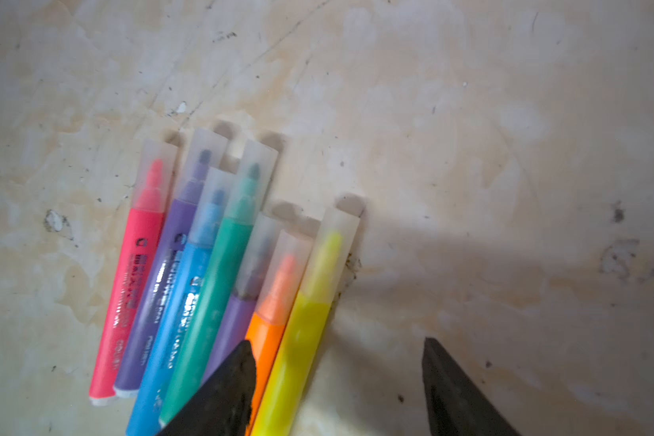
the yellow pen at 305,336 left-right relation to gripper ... Left
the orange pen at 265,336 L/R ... Left
